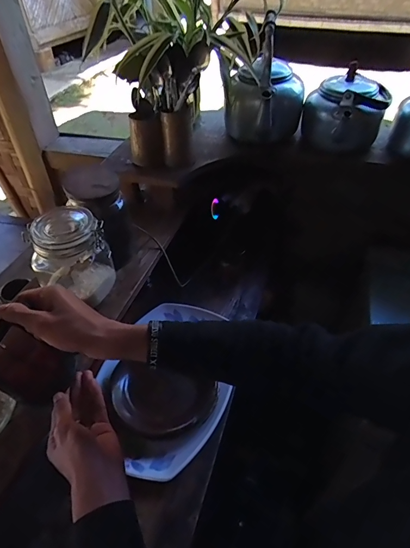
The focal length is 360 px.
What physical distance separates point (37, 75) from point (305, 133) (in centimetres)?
84.1

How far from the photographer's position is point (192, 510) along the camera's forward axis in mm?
536

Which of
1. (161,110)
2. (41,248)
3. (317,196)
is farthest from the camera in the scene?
(317,196)

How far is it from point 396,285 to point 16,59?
4.172ft

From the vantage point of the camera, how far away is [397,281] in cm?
100.3

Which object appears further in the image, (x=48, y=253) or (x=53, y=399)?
(x=48, y=253)

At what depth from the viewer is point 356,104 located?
0.763m

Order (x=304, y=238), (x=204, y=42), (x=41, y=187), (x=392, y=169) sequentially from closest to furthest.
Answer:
(x=204, y=42)
(x=392, y=169)
(x=304, y=238)
(x=41, y=187)

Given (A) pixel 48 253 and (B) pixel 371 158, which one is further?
(B) pixel 371 158

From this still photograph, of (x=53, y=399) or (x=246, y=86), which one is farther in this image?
(x=246, y=86)

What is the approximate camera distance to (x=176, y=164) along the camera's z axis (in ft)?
2.553

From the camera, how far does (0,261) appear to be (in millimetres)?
1126

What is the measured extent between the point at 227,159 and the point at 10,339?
61.5 centimetres

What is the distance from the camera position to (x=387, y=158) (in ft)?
2.605

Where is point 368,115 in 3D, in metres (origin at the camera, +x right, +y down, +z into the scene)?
(0.351, -0.339, 0.766)

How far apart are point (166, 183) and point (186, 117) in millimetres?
137

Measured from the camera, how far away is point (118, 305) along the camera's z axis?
2.102 feet

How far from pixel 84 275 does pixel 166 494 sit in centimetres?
37.8

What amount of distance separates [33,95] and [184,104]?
2.130 ft

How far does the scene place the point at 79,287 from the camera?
61.8 cm

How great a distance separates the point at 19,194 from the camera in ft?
4.552

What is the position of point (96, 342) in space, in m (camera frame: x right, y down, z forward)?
(-0.116, 0.074, 0.383)

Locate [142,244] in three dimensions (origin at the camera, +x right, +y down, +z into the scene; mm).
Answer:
(-130, -61, 739)
